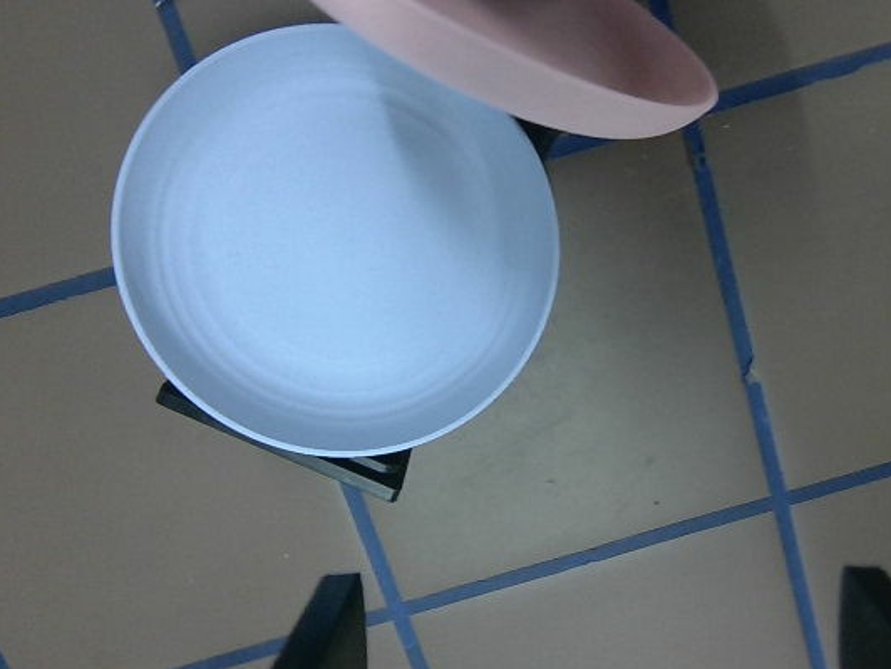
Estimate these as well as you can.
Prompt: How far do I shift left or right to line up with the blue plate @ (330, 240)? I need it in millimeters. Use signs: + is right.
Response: -117

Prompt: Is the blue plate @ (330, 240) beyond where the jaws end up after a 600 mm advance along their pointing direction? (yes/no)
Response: No.

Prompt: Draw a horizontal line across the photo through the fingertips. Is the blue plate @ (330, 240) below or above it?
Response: Above.

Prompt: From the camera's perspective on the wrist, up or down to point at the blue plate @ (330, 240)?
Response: up

